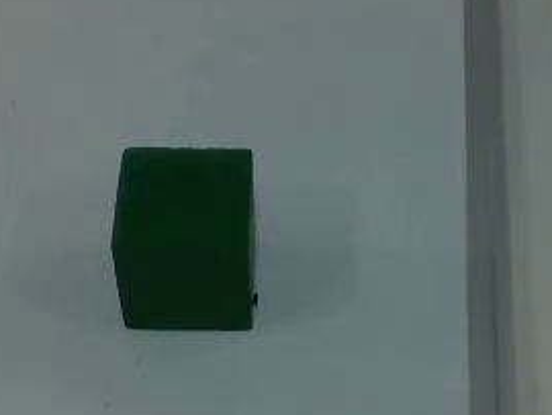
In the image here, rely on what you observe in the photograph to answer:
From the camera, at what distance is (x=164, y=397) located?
450mm

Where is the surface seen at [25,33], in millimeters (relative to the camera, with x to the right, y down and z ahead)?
(-118, -81, 594)

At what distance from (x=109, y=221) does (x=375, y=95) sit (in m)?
0.135

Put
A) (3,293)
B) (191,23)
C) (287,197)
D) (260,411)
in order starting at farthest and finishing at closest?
(191,23)
(287,197)
(3,293)
(260,411)

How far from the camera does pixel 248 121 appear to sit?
1.799ft

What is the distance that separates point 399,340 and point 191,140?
138 mm

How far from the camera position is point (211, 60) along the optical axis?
0.577 meters

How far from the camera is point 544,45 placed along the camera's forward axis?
0.584 meters

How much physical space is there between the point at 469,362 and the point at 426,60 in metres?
0.170

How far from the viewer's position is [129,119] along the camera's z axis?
55.2 cm

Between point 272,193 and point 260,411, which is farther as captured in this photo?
point 272,193

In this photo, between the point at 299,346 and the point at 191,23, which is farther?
the point at 191,23

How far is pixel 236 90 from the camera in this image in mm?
563

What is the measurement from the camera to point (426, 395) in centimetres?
44.7

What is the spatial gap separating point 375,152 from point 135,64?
0.402 ft

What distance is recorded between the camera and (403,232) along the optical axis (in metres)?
0.502

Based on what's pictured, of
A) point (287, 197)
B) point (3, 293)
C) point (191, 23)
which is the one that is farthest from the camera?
point (191, 23)

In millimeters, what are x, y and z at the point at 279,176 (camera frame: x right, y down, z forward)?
(1, -13, 526)

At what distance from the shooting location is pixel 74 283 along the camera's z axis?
48.8cm

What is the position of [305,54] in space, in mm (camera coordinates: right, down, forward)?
(14, -70, 578)

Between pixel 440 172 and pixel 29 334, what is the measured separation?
0.182 metres

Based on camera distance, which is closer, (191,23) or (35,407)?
(35,407)

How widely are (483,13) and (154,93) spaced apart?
0.161 metres
